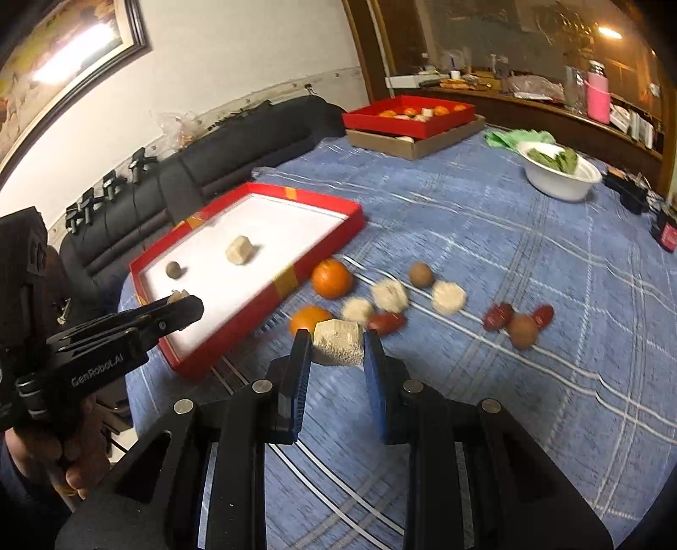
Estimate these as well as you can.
What depth does the camera see the pale square cake @ x=338, y=341 at? Tell me briefly.
Answer:
Depth: 113 mm.
camera to the spot at pixel x=431, y=158 distance pls
Tell me briefly.
Answer:
Roughly 424 mm from the viewpoint.
Which one is closer to the lens, the cardboard box @ x=413, y=120 or the spot at pixel x=445, y=224, in this image? Tell me briefly.
Answer:
Closer: the spot at pixel x=445, y=224
How far back from the lens is the spot at pixel x=140, y=217? Tell me briefly.
Answer:
Close to 994 mm.
Tell me how far into the scene the spot at pixel x=513, y=141 sits, measured from the camera. Tell me briefly.
Answer:
Looks like 396 mm.
Tell me how far into the scene the spot at pixel x=202, y=474 sits, measured from the camera. Tell me briefly.
Answer:
I'd estimate 52 mm.
